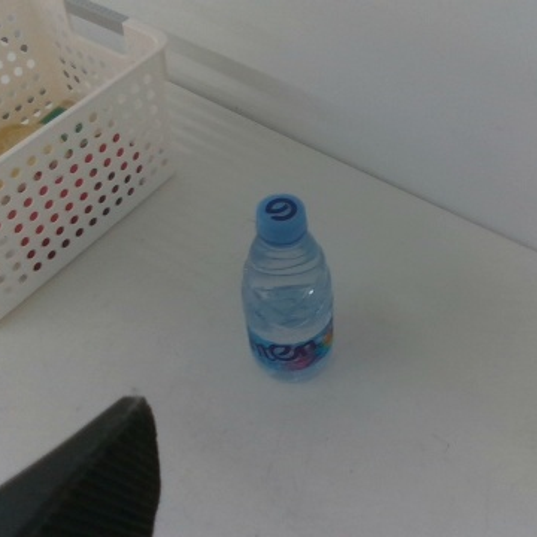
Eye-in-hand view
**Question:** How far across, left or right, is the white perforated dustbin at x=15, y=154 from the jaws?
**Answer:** left: 9.0 inches

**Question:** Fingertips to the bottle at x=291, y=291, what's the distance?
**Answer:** 13.0 inches

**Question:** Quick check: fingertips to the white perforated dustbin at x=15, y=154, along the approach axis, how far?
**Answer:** 14.8 inches

